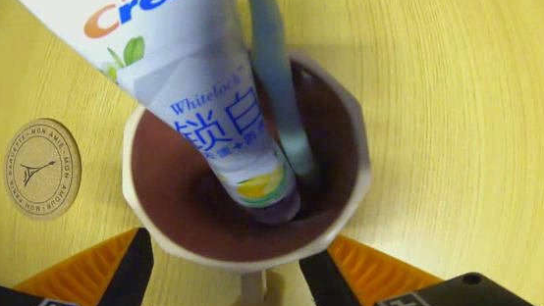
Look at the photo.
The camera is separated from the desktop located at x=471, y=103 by 18.1 centimeters.
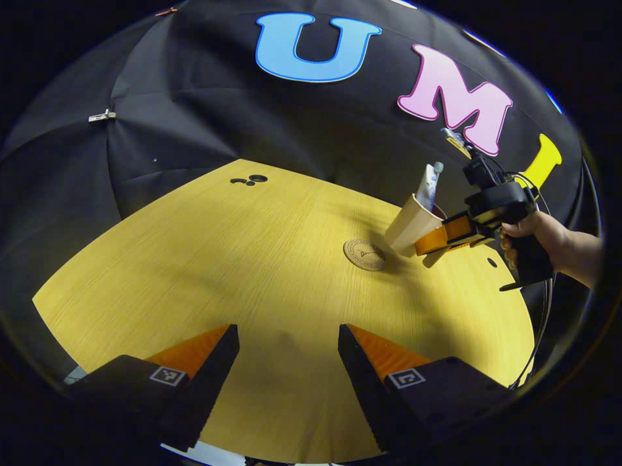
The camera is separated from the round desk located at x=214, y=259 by 29.0 centimeters.
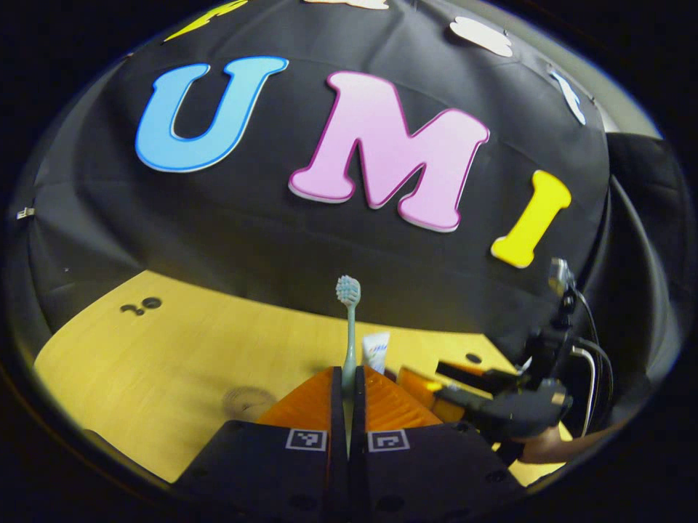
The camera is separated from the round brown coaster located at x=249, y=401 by 27.3 centimeters.
